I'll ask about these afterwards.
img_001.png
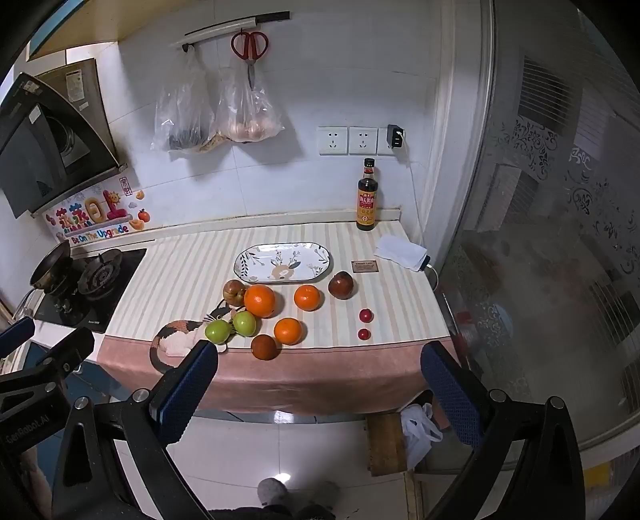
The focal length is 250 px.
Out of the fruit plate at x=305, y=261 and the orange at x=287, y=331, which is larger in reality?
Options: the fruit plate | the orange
the fruit plate
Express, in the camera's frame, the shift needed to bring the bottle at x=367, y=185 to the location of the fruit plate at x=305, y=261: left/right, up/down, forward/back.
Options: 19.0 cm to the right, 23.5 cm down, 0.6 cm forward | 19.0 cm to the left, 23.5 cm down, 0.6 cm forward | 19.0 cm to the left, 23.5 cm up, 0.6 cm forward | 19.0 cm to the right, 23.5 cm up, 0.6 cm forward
19.0 cm to the left, 23.5 cm down, 0.6 cm forward
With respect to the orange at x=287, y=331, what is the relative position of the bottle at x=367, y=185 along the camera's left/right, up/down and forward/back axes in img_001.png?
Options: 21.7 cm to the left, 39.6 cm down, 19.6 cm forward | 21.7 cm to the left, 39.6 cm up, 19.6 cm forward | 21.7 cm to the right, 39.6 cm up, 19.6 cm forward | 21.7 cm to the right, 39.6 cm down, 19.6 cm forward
21.7 cm to the right, 39.6 cm up, 19.6 cm forward
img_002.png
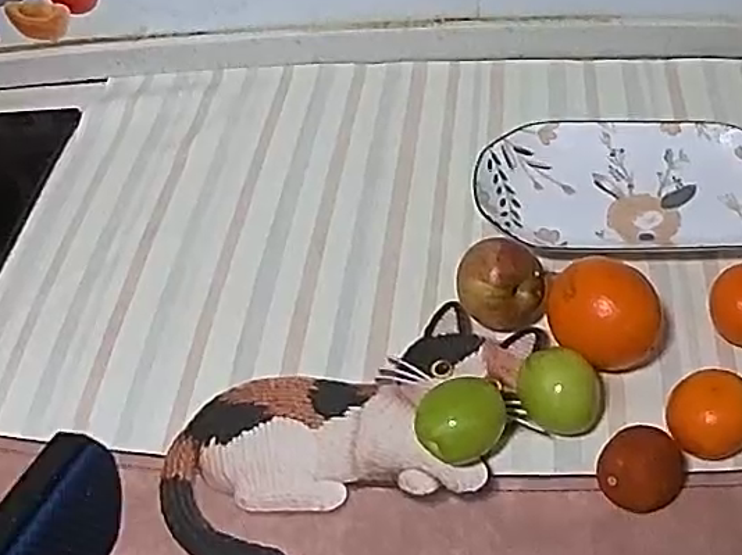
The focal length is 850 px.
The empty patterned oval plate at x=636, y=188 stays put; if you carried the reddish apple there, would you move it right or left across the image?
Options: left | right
right
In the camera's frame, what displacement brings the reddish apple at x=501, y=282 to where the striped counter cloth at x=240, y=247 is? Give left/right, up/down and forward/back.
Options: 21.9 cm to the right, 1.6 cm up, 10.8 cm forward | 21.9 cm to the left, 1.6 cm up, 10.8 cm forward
21.9 cm to the left, 1.6 cm up, 10.8 cm forward
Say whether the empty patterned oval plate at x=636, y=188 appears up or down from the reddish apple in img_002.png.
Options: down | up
up
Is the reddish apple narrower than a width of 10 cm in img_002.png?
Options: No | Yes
Yes
